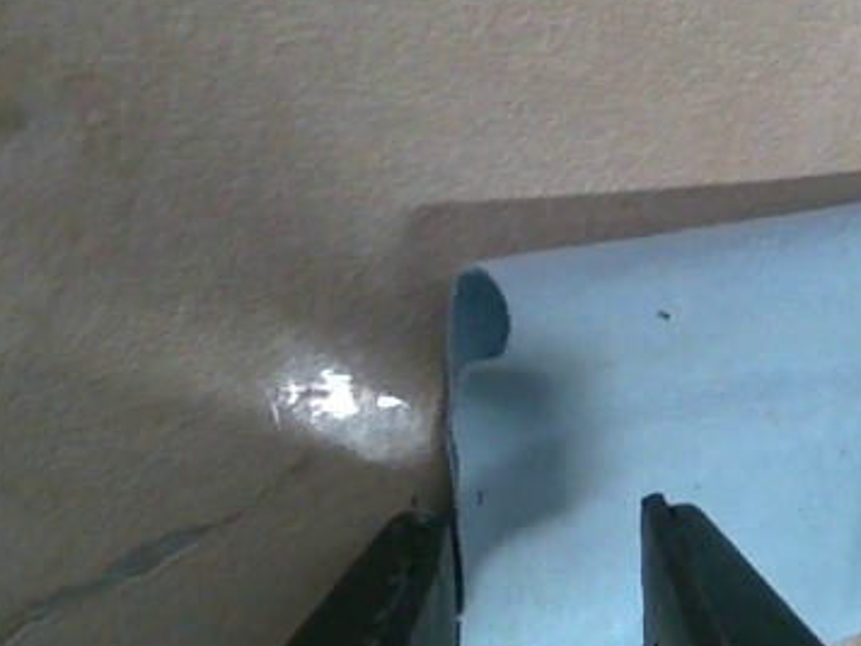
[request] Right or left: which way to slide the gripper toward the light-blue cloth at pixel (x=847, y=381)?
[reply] right
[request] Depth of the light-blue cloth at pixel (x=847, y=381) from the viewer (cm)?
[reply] about 12.4 cm
